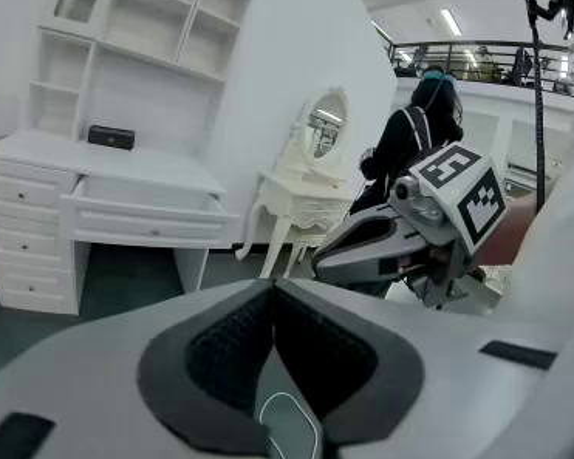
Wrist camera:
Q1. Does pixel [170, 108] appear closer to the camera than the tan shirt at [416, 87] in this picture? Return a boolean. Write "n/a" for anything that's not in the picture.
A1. n/a

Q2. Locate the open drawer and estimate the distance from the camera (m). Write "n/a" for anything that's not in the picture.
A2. [160, 220], 0.70 m

